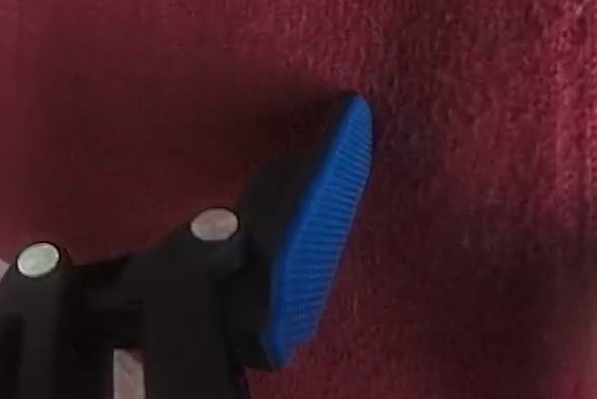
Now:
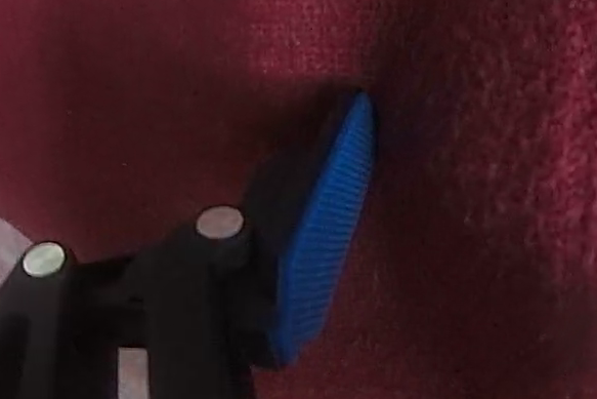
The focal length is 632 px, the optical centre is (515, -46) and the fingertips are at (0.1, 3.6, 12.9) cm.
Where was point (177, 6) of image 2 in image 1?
[175, 55]
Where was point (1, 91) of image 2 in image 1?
out of view
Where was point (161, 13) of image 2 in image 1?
[159, 62]
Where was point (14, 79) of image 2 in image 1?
[13, 126]
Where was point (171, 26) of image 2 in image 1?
[169, 73]
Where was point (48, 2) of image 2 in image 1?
[46, 53]
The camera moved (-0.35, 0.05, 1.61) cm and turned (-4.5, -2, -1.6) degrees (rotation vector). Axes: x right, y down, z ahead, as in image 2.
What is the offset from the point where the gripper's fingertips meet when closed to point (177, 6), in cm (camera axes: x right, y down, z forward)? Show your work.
In image 1: (175, 55)
Lens distortion: too large to triangulate
Estimated depth ≈ 13.9 cm
Right of the camera ≈ -8.3 cm
Down from the camera ≈ 1.3 cm
From the fingertips = (right, down, depth) - fingertips = (-8.3, 1.3, 13.9) - (0.1, 3.6, 12.9) = (-8.4, -2.3, 1.0) cm
Between the fingers? no
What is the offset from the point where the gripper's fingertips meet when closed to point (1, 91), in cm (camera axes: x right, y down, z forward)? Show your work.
In image 1: out of view, so can't triangulate
Estimated depth ≈ 17.3 cm
Right of the camera ≈ -19.2 cm
Down from the camera ≈ 5.1 cm
From the fingertips = (right, down, depth) - fingertips = (-19.2, 5.1, 17.3) - (0.1, 3.6, 12.9) = (-19.3, 1.5, 4.4) cm
Between the fingers? no
